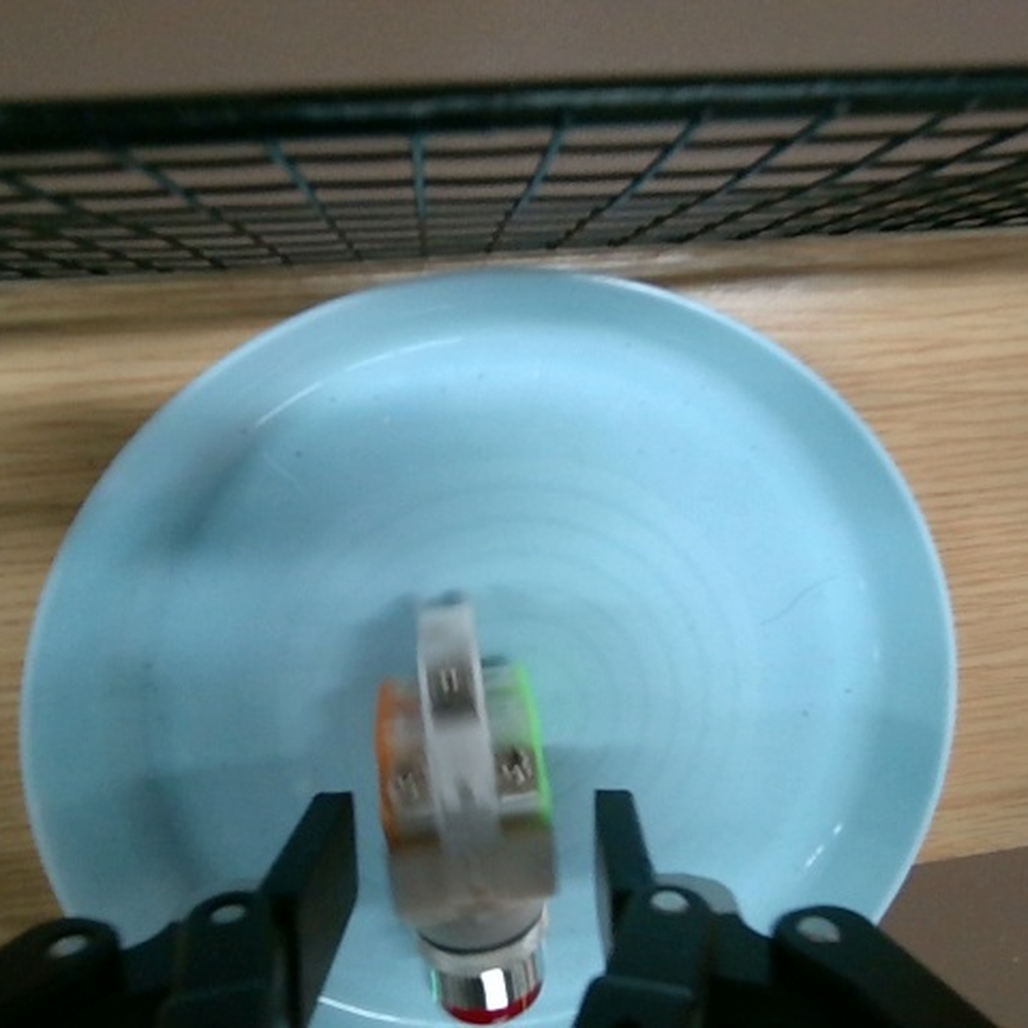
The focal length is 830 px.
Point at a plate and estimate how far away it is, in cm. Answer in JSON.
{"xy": [692, 557], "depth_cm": 17.8}
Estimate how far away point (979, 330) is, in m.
0.180
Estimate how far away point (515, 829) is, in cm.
14.5
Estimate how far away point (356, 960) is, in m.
0.188
